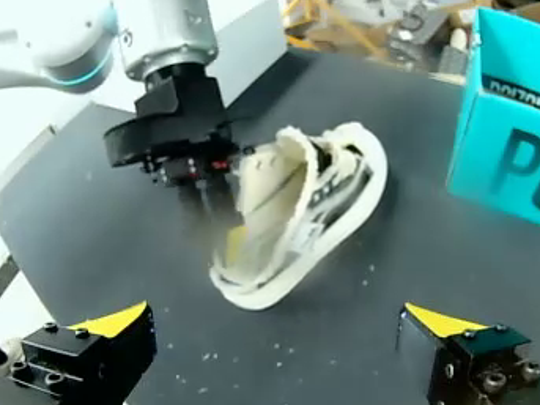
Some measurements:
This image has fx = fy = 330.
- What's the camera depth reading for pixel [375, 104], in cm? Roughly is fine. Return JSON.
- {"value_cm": 51}
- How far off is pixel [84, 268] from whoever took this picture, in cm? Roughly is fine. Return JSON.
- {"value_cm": 41}
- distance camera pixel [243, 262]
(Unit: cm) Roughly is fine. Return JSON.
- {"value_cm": 32}
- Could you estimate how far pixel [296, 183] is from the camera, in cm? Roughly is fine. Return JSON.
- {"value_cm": 35}
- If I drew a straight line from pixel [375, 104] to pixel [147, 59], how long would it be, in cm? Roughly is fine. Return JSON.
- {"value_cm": 38}
